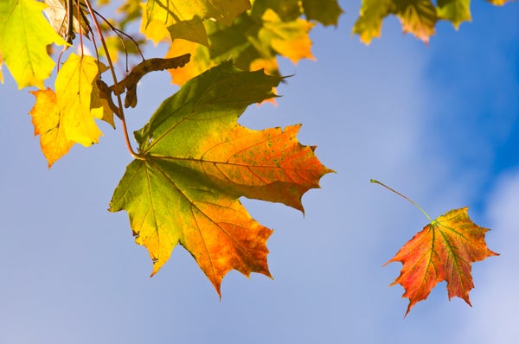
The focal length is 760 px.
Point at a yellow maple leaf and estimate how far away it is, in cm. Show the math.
Location: (78, 98)
Edges: (74, 54), (82, 144)
Apparent span = sqrt((82 - 74)^2 + (144 - 54)^2) = 90 px
True span ≈ 6.0 cm
Distance from the camera = focal length * true span / apparent span = 760 * 6.0 / 90 = 50.7 cm
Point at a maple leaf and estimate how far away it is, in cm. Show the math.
Location: (212, 174)
Edges: (155, 272), (257, 72)
Apparent span = sqrt((257 - 155)^2 + (272 - 72)^2) = 225 px
True span ≈ 14.1 cm
Distance from the camera = focal length * true span / apparent span = 760 * 14.1 / 225 = 47.6 cm
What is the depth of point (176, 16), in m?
0.497
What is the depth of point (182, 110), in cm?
46.9
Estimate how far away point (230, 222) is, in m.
0.477
